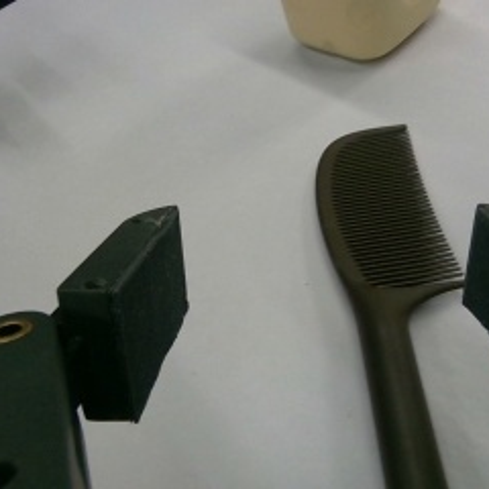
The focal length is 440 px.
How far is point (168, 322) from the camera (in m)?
0.090
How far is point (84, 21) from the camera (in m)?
0.423
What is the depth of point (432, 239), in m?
0.190
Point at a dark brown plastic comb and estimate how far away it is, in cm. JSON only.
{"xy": [392, 257], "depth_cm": 18.4}
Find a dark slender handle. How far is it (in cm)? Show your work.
Location: (402, 414)
Opposite edges: (374, 405), (423, 393)
Size in the image = √((423 - 374)² + (405 - 393)²) = 50 px
Physical size ≈ 1.8 cm
Distance from the camera = focal length × physical size / size in the image = 440 × 1.8 / 50 = 15.8 cm
